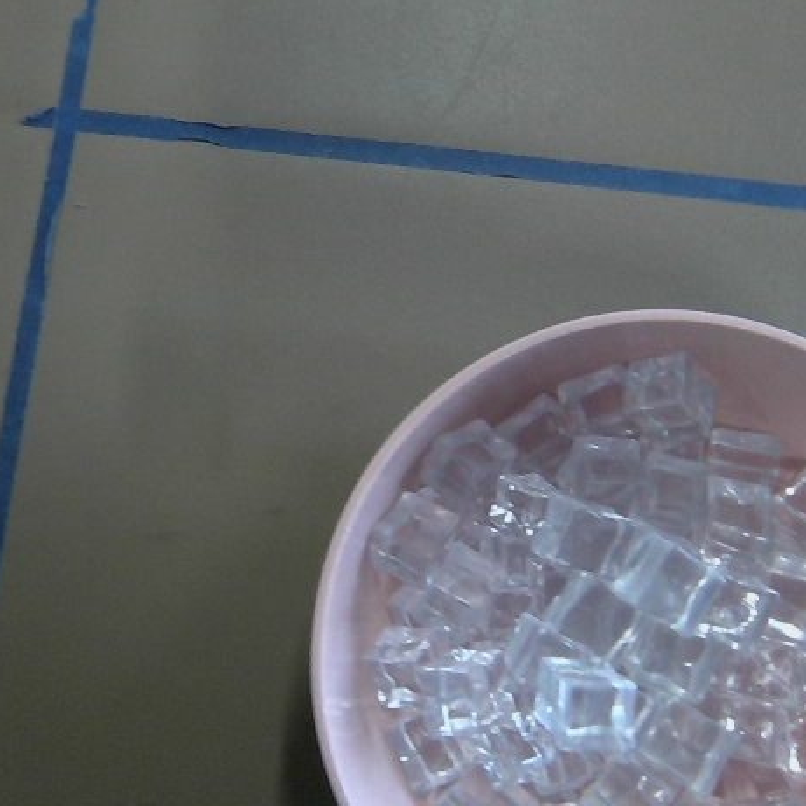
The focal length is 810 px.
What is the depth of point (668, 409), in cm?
27.2
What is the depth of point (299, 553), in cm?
33.2
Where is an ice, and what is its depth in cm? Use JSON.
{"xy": [602, 469], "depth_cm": 28.0}
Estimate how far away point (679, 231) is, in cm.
33.8
